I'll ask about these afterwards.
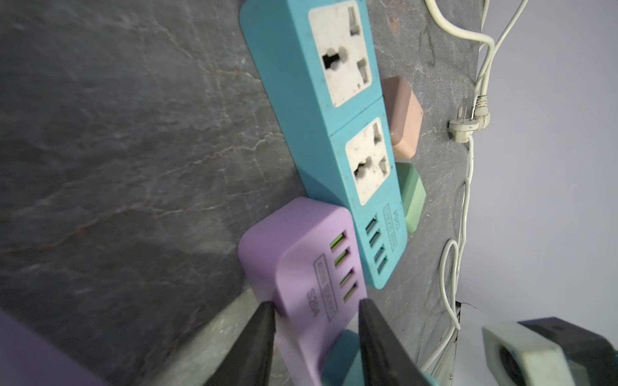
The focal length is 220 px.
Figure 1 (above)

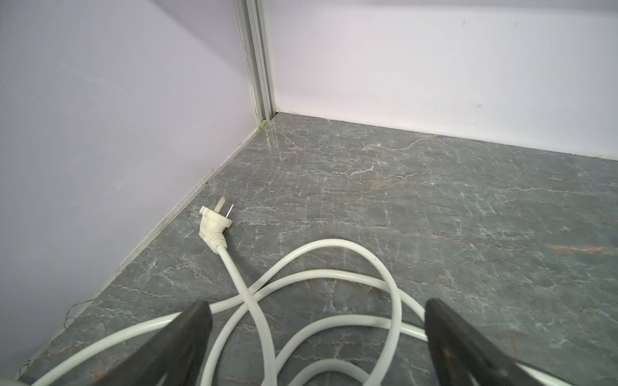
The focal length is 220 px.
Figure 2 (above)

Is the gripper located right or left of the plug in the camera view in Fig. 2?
right
